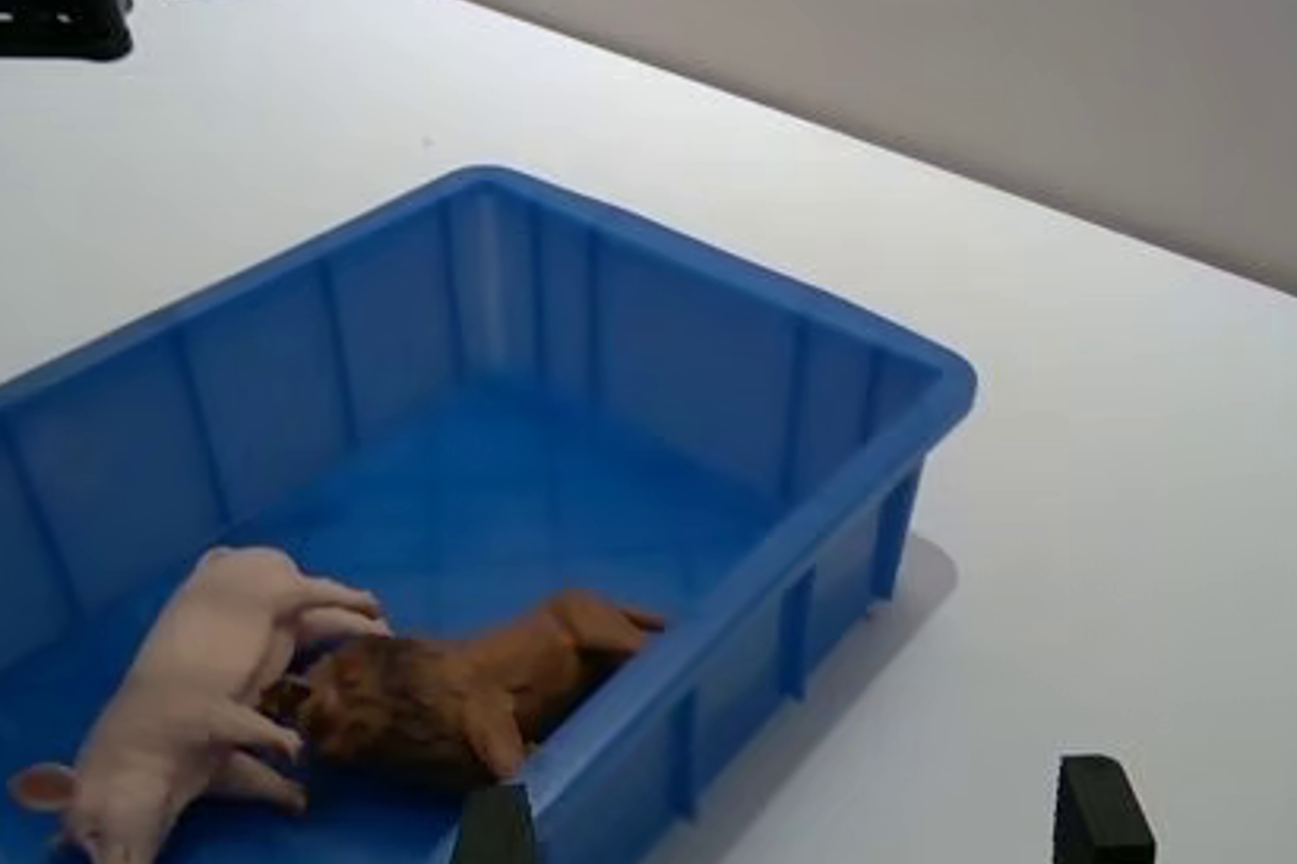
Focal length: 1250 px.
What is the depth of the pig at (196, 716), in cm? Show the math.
Real size ~ 4.9 cm
Edge pixels: (133, 662), (301, 806)
Size in the image = sqrt((301 - 133)**2 + (806 - 662)**2) = 221 px
Distance from the camera = focal length * real size / size in the image = 1250 * 4.9 / 221 = 27.7 cm
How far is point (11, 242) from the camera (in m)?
0.461
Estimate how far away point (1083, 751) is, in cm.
32.5
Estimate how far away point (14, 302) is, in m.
0.433
